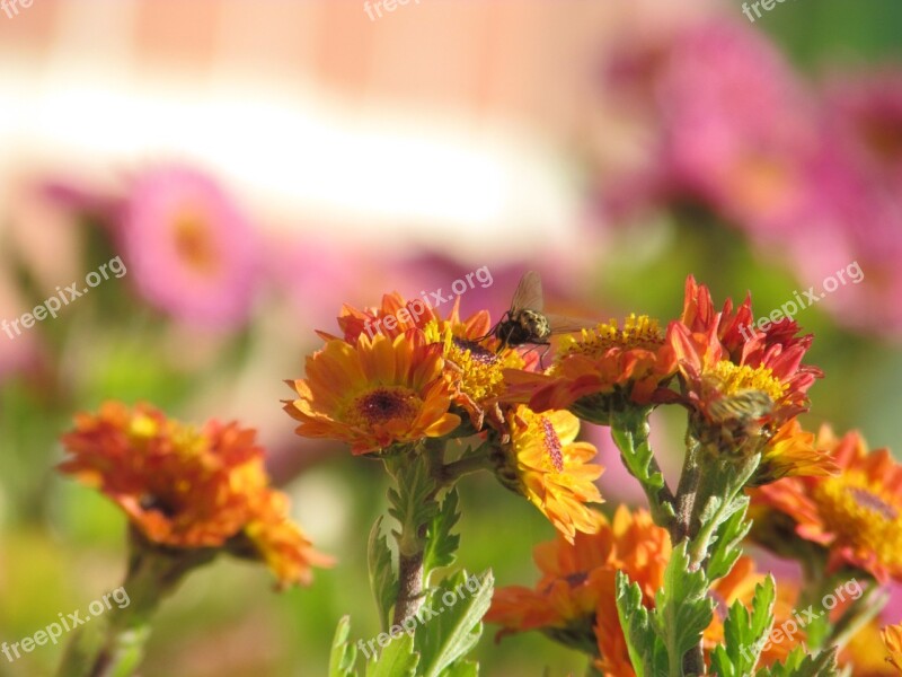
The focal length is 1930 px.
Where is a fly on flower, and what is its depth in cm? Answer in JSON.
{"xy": [532, 317], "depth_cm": 31.3}
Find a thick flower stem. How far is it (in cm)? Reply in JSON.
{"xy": [412, 520], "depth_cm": 27.6}
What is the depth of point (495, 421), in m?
0.27
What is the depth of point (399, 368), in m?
0.28
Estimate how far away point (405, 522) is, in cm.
27.6
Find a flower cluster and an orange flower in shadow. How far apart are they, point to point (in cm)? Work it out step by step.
Flower cluster: at (443, 402), depth ≈ 26.6 cm
Orange flower in shadow: at (188, 485), depth ≈ 31.8 cm
Offset across the image ≈ 4.5 cm
Depth offset = 31.8 − 26.6 = 5.2 cm
Straight-line distance = √(offset across the image² + depth offset²) = √(4.5² + 5.2²) = 6.9 cm
